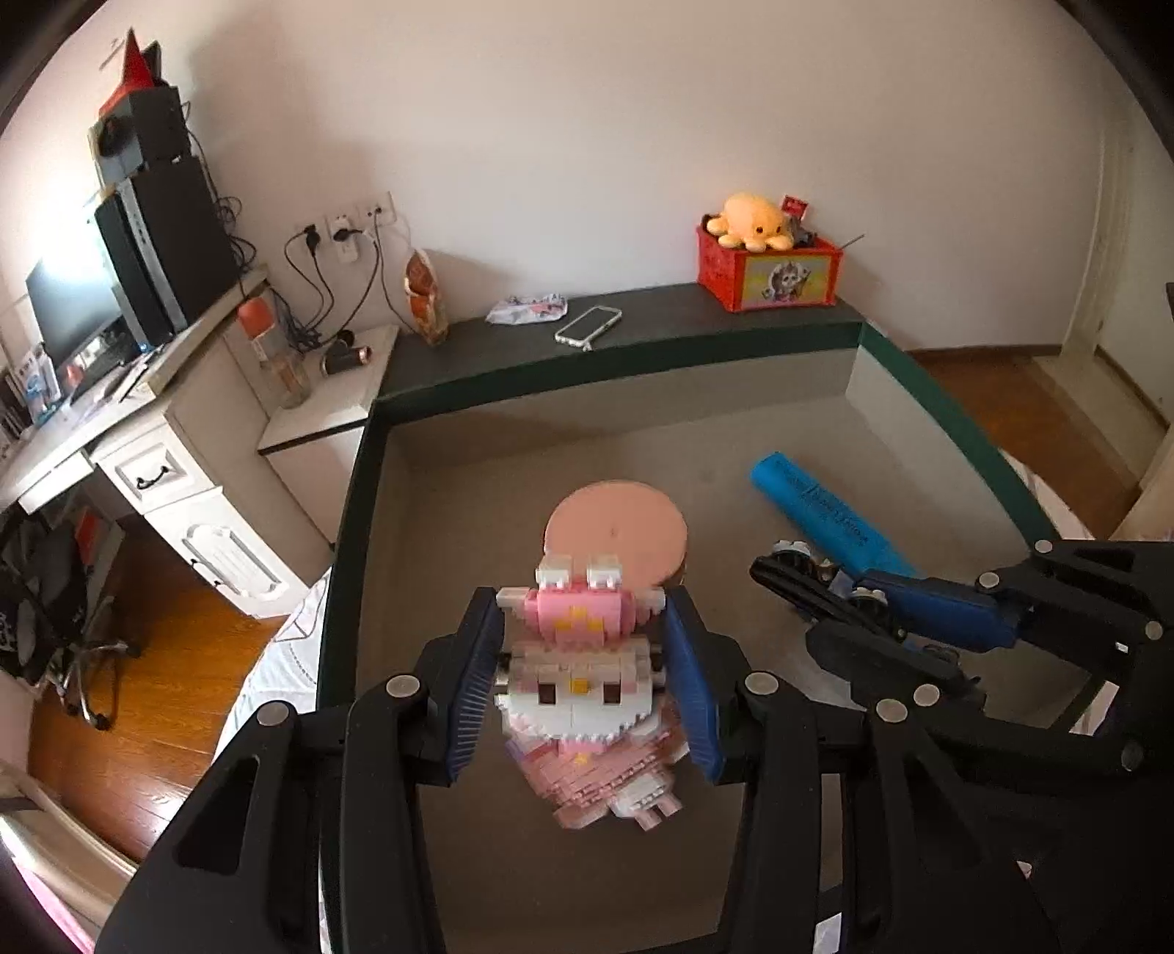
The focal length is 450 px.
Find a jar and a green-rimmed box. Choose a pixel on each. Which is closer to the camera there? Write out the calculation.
Jar: pixel (617, 529), depth ≈ 13.8 cm
Green-rimmed box: pixel (353, 514), depth ≈ 16.3 cm
Comparison: 13.8 < 16.3
Answer: jar
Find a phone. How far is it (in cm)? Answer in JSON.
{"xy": [588, 325], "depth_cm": 96.0}
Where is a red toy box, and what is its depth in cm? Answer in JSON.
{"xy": [767, 272], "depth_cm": 88.9}
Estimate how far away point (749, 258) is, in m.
0.860
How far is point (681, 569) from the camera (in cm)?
13.0
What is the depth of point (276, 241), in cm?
80.5
